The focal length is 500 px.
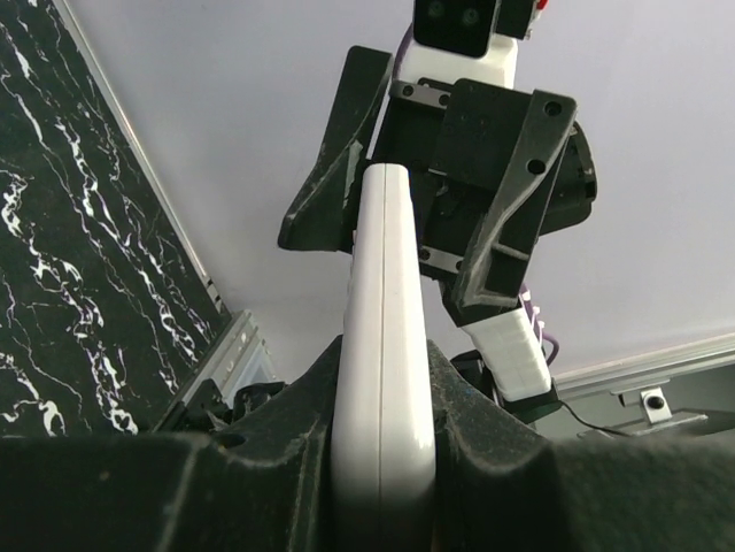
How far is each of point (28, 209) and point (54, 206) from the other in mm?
36

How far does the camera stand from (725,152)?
0.682 metres

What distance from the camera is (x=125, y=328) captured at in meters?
0.589

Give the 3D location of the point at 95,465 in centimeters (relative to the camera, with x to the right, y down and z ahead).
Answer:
(-1.8, 1.3, 3.4)

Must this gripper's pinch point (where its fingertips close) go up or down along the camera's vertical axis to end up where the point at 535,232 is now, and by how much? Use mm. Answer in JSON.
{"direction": "up", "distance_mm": 40}

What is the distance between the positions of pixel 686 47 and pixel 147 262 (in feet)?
2.490

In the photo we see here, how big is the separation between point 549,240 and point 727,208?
0.270 meters

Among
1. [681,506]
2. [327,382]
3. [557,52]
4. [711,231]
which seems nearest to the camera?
[681,506]

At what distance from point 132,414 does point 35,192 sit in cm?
25.4

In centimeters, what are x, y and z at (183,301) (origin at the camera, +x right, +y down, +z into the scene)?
(-26.0, 3.7, 71.6)

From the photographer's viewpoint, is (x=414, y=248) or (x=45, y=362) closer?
(x=414, y=248)

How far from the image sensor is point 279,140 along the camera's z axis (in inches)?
29.43

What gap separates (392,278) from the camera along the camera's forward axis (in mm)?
110

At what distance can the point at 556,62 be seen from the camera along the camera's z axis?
0.651 metres

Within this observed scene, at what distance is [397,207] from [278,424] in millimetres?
79

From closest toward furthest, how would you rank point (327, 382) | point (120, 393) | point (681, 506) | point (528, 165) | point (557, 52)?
point (681, 506) < point (327, 382) < point (528, 165) < point (120, 393) < point (557, 52)

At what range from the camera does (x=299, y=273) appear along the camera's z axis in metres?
0.840

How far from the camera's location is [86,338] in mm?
530

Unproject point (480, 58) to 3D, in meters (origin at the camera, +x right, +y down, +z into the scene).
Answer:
(0.059, -0.114, 0.257)

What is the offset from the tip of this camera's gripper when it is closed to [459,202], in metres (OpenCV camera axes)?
(0.043, -0.057, 0.108)

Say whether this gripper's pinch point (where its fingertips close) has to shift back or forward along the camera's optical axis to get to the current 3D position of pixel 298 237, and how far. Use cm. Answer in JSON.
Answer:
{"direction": "forward", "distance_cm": 4.0}

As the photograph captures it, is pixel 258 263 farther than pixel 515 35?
Yes

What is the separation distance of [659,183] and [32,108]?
81.4cm

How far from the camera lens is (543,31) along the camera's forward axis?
63.6 cm

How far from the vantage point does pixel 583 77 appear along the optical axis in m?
0.654

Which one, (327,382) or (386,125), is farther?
(386,125)

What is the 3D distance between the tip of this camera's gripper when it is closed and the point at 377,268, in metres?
0.042
